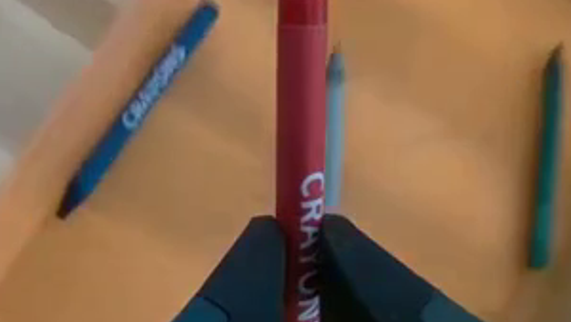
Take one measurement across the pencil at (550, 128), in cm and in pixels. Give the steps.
Physical span ≈ 9.0 cm
Endpoints: (540, 268), (556, 46)
Apparent span = √((556 − 540)² + (268 − 46)²) = 223 px
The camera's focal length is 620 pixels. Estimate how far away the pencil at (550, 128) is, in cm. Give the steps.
Depth = focal length × physical span ÷ apparent span = 620 × 9.0 ÷ 223 = 25.0 cm
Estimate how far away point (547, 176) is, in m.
0.244
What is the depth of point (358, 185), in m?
0.230
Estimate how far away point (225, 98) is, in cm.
22.1
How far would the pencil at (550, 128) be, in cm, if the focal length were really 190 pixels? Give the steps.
Depth = focal length × physical span ÷ apparent span = 190 × 9.0 ÷ 223 = 7.7 cm
